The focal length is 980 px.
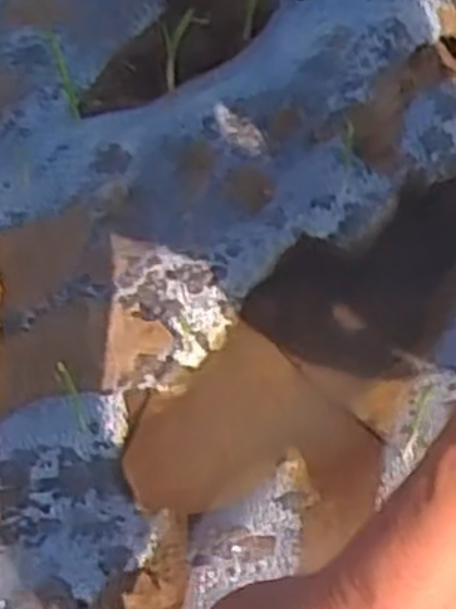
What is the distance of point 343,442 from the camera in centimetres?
69.4

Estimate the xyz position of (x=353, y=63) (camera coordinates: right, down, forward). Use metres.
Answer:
(0.123, -0.231, 0.980)

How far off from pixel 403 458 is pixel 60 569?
249 millimetres

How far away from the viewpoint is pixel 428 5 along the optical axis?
1063 millimetres

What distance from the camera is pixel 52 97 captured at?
93.1 cm

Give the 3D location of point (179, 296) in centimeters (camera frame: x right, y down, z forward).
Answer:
(-3.8, -0.5, 77.0)

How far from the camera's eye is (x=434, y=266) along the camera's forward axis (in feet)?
2.682

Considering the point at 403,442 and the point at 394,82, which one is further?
the point at 394,82

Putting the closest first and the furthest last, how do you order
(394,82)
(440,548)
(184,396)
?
1. (440,548)
2. (184,396)
3. (394,82)

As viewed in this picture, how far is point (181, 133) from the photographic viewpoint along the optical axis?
0.903m

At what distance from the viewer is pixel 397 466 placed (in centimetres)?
67.4

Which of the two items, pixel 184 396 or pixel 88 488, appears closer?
pixel 88 488

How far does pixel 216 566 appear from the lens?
1.985 ft

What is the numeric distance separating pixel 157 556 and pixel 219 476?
8.3 cm

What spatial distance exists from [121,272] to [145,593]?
0.926 ft

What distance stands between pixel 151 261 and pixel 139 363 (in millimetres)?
100

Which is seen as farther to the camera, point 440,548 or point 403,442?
point 403,442

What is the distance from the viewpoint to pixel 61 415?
68.3cm

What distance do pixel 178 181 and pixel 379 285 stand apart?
195 millimetres

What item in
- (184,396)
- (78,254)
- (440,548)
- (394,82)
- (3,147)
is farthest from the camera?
(394,82)

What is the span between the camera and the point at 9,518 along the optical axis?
622 mm

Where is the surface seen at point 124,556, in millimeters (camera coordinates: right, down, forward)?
(-66, 159, 607)

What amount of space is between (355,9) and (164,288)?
428 millimetres
